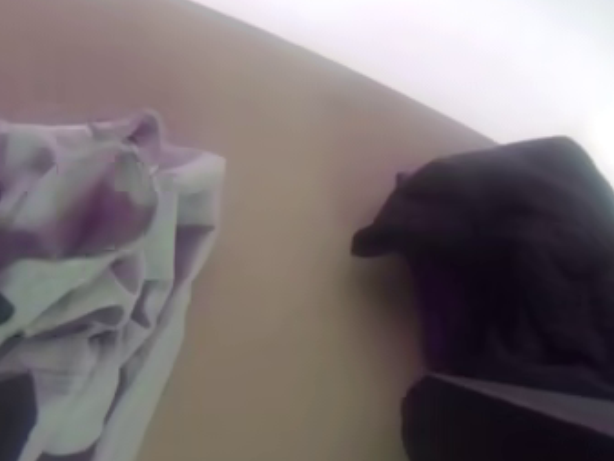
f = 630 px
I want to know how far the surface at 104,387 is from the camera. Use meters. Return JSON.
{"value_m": 0.299}
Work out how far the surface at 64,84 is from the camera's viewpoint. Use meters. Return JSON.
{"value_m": 0.419}
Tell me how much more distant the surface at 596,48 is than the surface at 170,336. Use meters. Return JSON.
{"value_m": 0.158}
